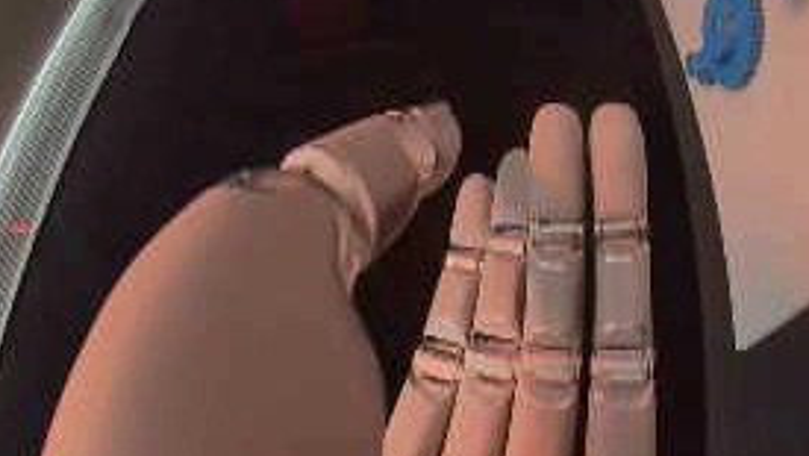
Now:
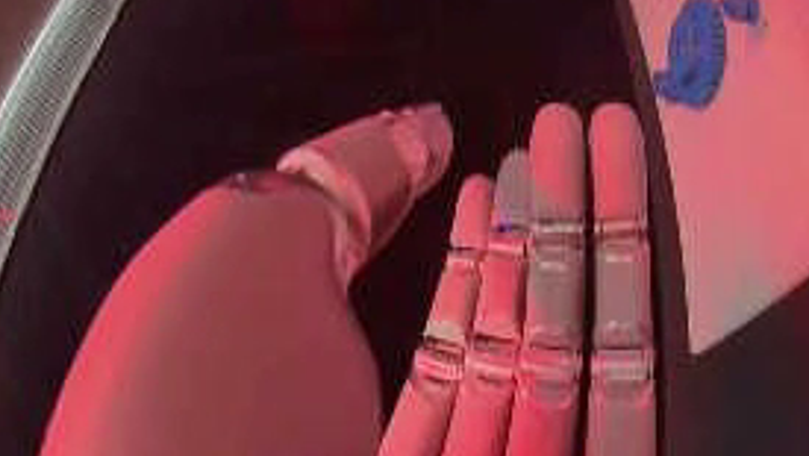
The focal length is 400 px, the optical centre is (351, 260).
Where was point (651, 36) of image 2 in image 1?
[681, 17]
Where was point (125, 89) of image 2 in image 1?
[139, 100]
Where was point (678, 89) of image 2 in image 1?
[712, 71]
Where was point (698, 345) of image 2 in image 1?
[744, 341]
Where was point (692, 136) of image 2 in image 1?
[729, 120]
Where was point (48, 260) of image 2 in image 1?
[65, 272]
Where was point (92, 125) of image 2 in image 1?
[107, 136]
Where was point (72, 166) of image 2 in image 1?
[87, 178]
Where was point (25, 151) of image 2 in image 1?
[40, 165]
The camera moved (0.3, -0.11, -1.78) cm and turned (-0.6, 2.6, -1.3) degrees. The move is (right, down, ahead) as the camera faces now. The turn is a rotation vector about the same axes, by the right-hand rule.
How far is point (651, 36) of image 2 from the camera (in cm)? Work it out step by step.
Match in image 1: (681, 17)
Lens distortion: too large to triangulate
Estimated depth: about 26.9 cm
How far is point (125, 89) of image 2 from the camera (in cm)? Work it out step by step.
Match in image 1: (139, 100)
Lens distortion: too large to triangulate
Estimated depth: about 126.0 cm
